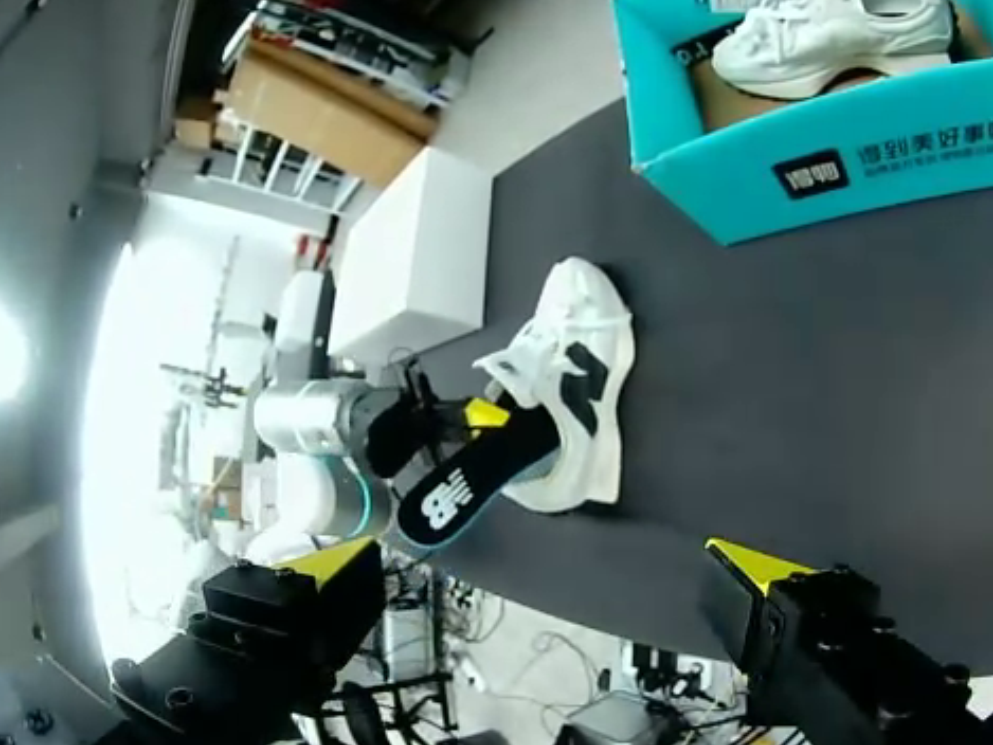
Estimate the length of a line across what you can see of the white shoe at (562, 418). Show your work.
Real span ≈ 25.3 cm
Edges: (545, 283), (574, 506)
Span in pixels = sqrt((574 - 545)^2 + (506 - 283)^2) = 225 px
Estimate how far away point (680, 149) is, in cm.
27.9
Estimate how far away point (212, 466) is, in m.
3.334
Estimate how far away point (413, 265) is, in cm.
62.2
